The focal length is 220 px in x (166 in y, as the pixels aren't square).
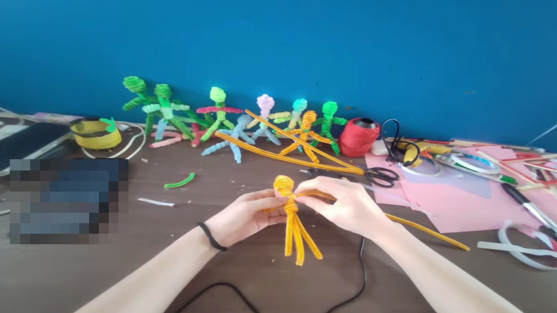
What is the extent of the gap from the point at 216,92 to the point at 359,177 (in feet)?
1.057

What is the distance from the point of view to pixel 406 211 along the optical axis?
35.5 cm

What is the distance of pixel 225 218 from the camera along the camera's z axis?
25.2 centimetres

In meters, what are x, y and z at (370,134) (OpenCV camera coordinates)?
(0.172, -0.054, 0.408)

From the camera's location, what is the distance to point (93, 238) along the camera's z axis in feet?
1.046

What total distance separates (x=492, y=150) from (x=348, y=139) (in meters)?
0.353

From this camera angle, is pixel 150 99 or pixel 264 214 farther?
pixel 150 99

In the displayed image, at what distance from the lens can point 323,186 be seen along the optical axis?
245 mm

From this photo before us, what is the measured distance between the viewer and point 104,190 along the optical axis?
13.32 inches

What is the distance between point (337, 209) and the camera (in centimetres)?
24.5

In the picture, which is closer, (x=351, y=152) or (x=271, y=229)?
(x=271, y=229)

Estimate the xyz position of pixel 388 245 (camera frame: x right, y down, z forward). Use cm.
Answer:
(12.1, 13.0, 23.4)

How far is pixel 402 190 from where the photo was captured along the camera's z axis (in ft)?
1.270

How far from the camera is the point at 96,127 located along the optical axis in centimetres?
41.6

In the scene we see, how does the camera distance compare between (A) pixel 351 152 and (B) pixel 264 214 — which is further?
(A) pixel 351 152

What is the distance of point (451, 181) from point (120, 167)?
58.5 centimetres

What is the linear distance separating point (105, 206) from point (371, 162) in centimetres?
46.4

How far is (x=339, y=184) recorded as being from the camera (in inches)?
9.53

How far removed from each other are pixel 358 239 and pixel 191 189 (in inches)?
10.57

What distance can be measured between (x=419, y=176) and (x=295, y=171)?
246mm

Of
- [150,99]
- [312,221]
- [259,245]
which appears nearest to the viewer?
[259,245]

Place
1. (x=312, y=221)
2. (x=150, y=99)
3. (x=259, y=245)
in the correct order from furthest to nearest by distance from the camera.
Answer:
(x=150, y=99)
(x=312, y=221)
(x=259, y=245)

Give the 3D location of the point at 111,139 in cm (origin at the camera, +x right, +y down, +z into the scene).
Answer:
(-28.3, -3.7, 40.0)
